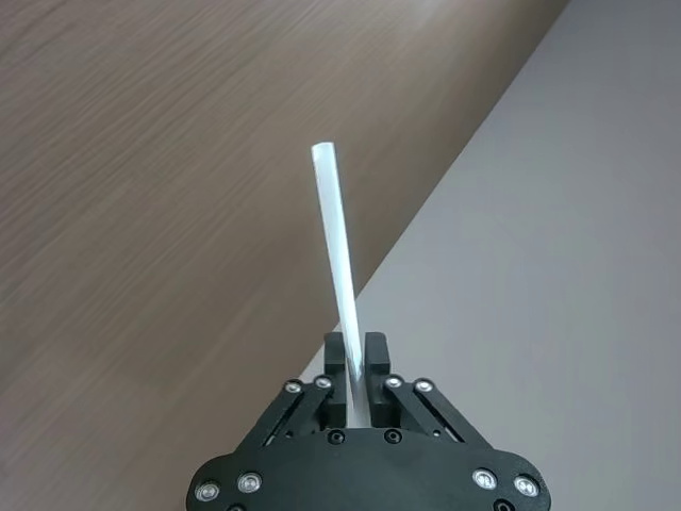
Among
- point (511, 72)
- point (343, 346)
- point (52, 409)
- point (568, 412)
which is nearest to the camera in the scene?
point (343, 346)

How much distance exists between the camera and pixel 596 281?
2.049 ft

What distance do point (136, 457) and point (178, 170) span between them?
0.344 m

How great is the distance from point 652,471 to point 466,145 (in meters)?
0.638

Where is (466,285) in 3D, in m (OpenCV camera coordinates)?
(0.209, 0.046, 0.687)

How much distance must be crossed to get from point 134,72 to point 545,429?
62.0 cm

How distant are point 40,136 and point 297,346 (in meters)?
0.515

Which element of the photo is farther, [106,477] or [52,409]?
[106,477]

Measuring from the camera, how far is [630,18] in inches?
31.91

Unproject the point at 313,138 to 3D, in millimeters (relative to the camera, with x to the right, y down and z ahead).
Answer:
(-29, -133, 468)

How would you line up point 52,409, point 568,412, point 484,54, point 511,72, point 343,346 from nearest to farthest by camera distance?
point 343,346 < point 52,409 < point 568,412 < point 484,54 < point 511,72

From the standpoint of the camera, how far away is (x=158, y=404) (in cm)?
46.4

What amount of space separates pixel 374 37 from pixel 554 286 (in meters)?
0.448

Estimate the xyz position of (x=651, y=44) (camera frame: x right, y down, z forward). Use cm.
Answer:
(58.0, -39.6, 77.0)

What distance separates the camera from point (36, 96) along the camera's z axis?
23.9 cm

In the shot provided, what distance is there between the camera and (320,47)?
0.409 meters

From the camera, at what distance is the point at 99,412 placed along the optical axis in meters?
0.397

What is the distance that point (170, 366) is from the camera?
1.489ft

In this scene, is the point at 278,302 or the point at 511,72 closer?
the point at 278,302

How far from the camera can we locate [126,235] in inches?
13.07

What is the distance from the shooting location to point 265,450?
0.126 m

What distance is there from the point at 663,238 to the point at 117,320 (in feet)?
2.393

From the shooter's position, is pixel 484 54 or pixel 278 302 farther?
pixel 484 54
